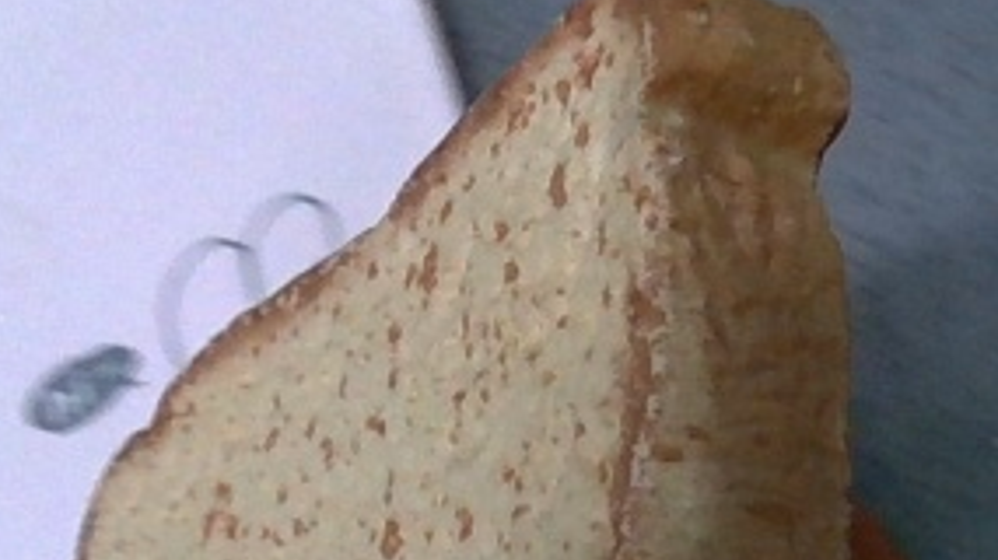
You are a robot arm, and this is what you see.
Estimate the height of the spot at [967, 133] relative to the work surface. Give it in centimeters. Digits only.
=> 0.0
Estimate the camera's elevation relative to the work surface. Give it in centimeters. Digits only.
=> 23.9
